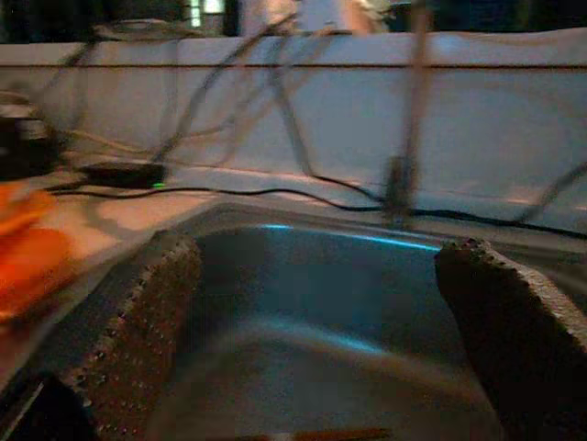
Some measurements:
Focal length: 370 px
Q: I need to know: is the spot at pixel (226, 321) over 90cm from the camera?
Options: Yes | No
A: No
Q: Which is closer: the spot at pixel (151, 374), the spot at pixel (568, 27)?
Options: the spot at pixel (151, 374) | the spot at pixel (568, 27)
A: the spot at pixel (151, 374)
Q: Give the depth of the spot at pixel (504, 238) relative to the camera.
Options: 61.8cm | 125.0cm | 87.9cm | 43.5cm
A: 43.5cm
Q: What's the depth to the spot at pixel (55, 277)?
Options: 52.3cm | 30.5cm
A: 30.5cm
Q: How much more distant from the viewpoint is the spot at pixel (243, 143) than the spot at pixel (319, 277)?
Options: 9.4cm | 14.1cm
A: 9.4cm
Q: What distance is there between the spot at pixel (504, 238) and the spot at pixel (151, 374)?
Options: 45.7cm | 95.9cm
A: 45.7cm
